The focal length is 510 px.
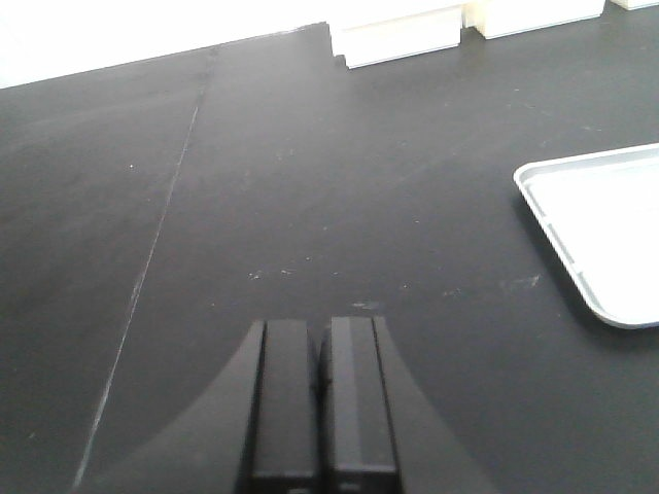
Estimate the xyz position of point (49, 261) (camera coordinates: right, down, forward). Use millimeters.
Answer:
(-211, 28, 393)

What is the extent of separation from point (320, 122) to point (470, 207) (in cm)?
19.8

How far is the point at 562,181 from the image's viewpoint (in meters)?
0.347

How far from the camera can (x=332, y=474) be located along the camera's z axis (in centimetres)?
7.3

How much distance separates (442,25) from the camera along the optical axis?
560 millimetres

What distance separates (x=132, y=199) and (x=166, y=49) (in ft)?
1.336

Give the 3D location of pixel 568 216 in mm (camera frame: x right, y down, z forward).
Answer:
(153, -6, 320)

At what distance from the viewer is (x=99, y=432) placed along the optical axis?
0.263 metres

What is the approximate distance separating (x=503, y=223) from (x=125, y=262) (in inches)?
10.50

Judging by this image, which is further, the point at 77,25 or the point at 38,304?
the point at 77,25

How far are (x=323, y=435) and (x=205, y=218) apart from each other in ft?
1.095

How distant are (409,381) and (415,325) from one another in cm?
19.3

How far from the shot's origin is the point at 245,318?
1.011 feet

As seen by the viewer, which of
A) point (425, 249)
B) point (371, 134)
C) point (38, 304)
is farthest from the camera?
point (371, 134)

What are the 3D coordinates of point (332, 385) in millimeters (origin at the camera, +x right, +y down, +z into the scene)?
(1, 28, 90)

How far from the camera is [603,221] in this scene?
0.311m

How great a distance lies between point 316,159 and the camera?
1.446 ft

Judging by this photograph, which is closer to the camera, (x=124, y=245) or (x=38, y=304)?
(x=38, y=304)

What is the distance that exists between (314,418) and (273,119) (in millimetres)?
460

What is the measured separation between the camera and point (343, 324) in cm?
10.8

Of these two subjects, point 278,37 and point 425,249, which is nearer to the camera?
point 425,249

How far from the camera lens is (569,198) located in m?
0.334

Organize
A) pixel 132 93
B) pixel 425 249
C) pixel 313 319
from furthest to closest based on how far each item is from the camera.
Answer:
1. pixel 132 93
2. pixel 425 249
3. pixel 313 319
